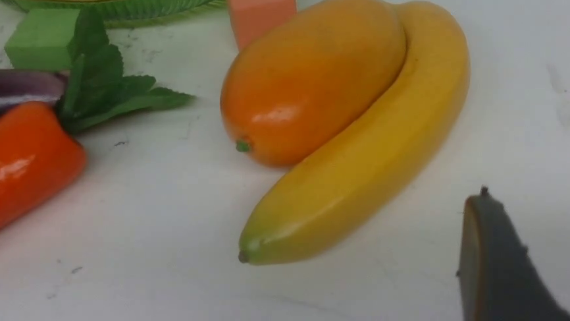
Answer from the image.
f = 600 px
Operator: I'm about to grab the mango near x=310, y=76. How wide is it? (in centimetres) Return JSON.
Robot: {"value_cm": 5.9}
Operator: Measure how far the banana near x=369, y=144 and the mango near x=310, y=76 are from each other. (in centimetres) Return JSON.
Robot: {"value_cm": 3.7}
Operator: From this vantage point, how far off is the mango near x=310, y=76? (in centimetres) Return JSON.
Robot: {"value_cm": 25.0}
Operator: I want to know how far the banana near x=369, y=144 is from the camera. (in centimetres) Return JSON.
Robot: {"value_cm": 24.4}
